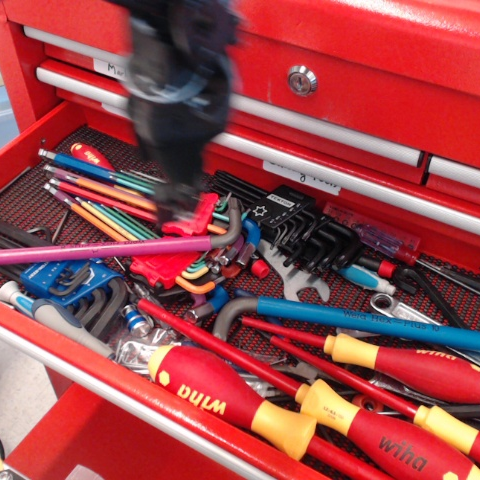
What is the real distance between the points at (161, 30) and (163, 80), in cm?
2.7
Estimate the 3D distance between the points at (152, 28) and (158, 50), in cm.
1.0
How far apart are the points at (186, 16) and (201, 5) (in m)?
0.008
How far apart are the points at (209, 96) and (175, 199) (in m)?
0.059
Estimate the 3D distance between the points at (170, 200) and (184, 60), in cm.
8.1
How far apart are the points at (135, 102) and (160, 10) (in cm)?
13.3
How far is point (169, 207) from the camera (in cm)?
32.2
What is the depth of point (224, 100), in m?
0.303
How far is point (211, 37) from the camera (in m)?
0.257
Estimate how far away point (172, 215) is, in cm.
33.1
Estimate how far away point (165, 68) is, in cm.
26.5
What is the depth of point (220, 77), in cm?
28.9
